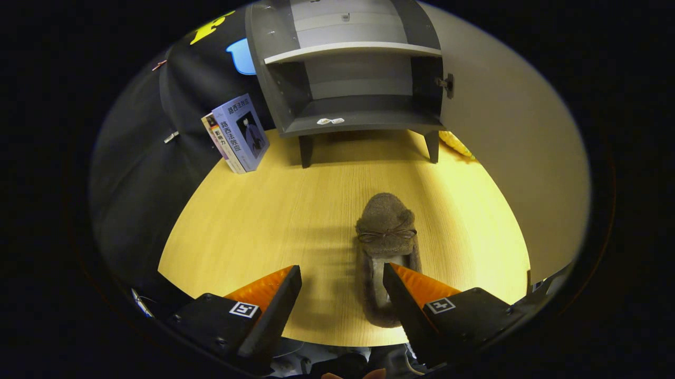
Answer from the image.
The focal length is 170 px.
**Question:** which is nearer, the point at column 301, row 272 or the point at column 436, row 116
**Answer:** The point at column 301, row 272

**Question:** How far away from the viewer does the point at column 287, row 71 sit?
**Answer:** 0.277m

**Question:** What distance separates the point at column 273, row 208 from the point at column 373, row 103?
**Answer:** 0.376m

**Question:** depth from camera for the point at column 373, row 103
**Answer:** 0.374m

